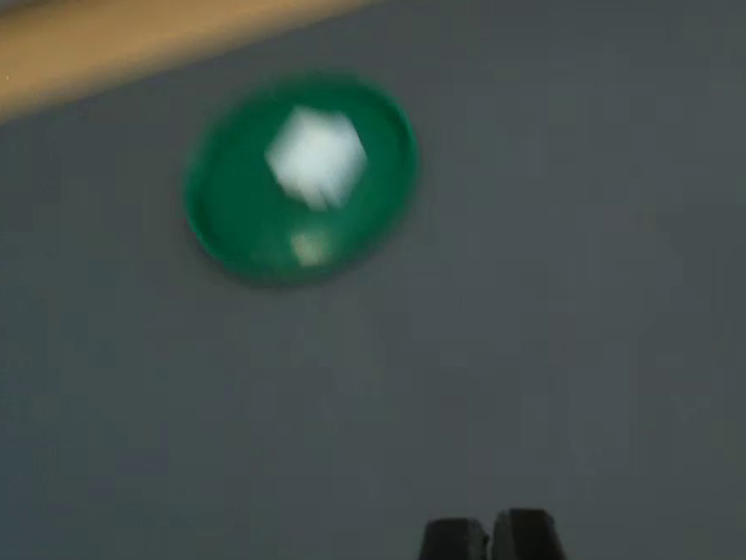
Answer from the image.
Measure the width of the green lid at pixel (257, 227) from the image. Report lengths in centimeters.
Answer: I'd put it at 8.7 cm.
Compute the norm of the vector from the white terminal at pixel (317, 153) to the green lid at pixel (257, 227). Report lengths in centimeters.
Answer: Straight line: 3.5 cm.
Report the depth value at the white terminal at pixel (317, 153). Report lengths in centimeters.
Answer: Depth: 37.4 cm.
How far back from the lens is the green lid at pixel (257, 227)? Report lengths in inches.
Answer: About 14.8 in.
